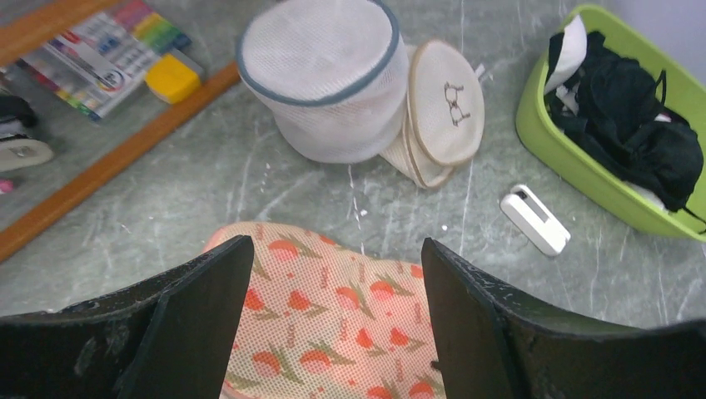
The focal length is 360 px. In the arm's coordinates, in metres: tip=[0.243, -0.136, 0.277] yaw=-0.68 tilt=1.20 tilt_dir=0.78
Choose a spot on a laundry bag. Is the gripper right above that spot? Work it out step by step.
Laundry bag: pixel (322, 58)
Where the gripper would land: (283, 282)
Offset right in the picture ~ 0.019 m
Offset up in the picture ~ 0.216 m
Picture right, in the arm's axes = (cos(yaw), sin(yaw)) = (cos(-0.68), sin(-0.68)) = (0.778, -0.629)
Picture up, in the arm's axes = (-sin(yaw), cos(yaw)) = (0.629, 0.778)
Move = offset right * picture right + offset up * picture up = 0.019 * (0.778, -0.629) + 0.216 * (0.629, 0.778) = (0.151, 0.156) m
New position = tip + move = (0.243, -0.136) + (0.151, 0.156) = (0.394, 0.020) m
Length of the move = sqrt(0.151**2 + 0.156**2) = 0.217 m
Lined up (within 0.02 m)? 0.217 >= 0.02, so no
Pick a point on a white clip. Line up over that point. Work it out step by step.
White clip: pixel (523, 207)
Where the gripper would land: (283, 282)
Offset right in the picture ~ 0.313 m
Offset up in the picture ~ 0.109 m
Picture right, in the arm's axes = (cos(yaw), sin(yaw)) = (cos(-0.68), sin(-0.68)) = (0.778, -0.629)
Picture up, in the arm's axes = (-sin(yaw), cos(yaw)) = (0.629, 0.778)
Move = offset right * picture right + offset up * picture up = 0.313 * (0.778, -0.629) + 0.109 * (0.629, 0.778) = (0.312, -0.112) m
New position = tip + move = (0.243, -0.136) + (0.312, -0.112) = (0.555, -0.248) m
Length of the move = sqrt(0.312**2 + (-0.112)**2) = 0.331 m
Already lined up (within 0.02 m)? 0.331 >= 0.02, so no
